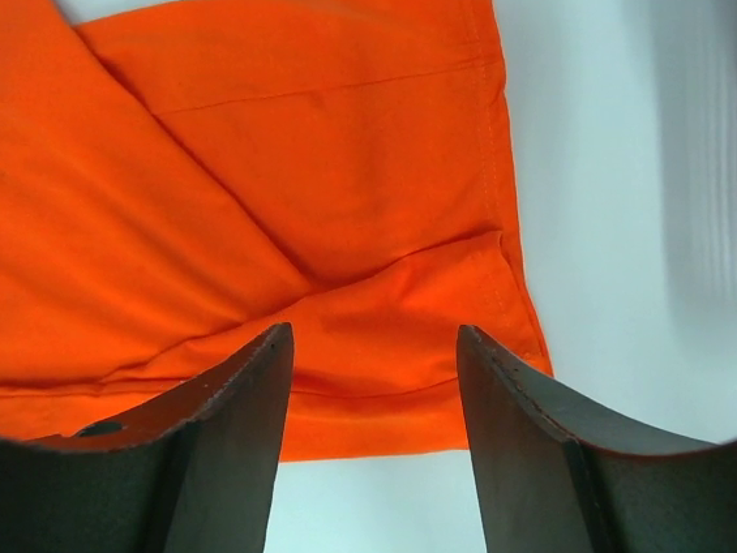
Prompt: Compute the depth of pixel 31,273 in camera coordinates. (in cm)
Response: 32

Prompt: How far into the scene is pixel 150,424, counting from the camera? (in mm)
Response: 77

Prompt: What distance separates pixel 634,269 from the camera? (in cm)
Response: 29

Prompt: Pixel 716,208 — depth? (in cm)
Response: 28

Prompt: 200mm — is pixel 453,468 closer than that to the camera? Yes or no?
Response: No.

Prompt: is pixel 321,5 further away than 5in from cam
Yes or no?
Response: Yes.

